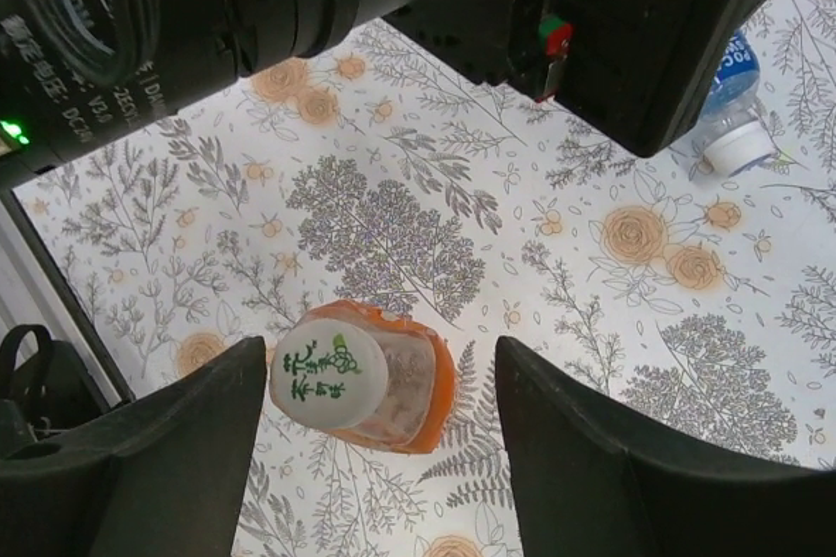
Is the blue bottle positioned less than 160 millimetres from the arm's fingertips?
No.

